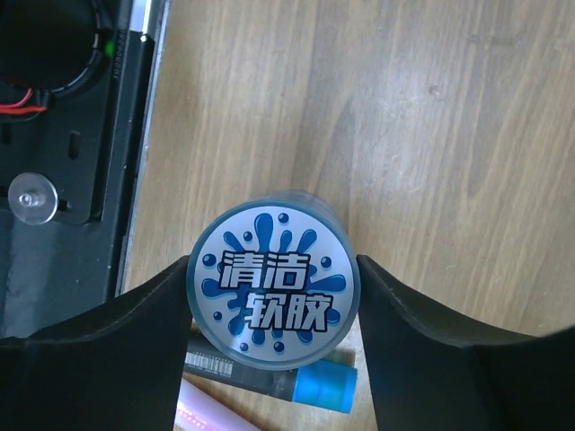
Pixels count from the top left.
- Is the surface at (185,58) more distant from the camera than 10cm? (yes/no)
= Yes.
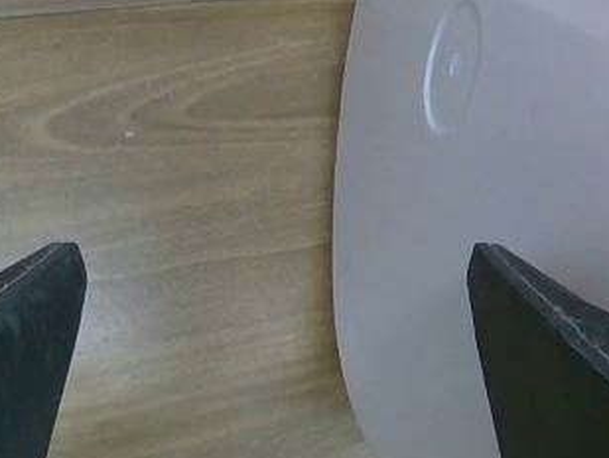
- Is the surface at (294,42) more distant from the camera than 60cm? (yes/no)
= No.
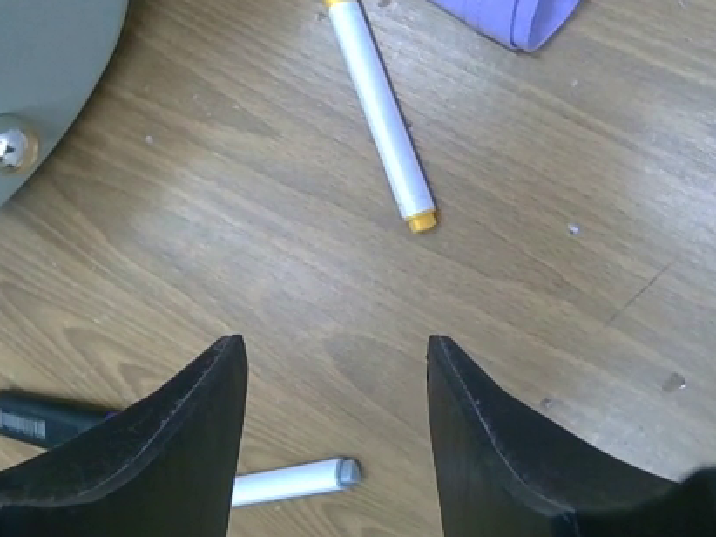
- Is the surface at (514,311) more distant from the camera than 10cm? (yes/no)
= Yes.
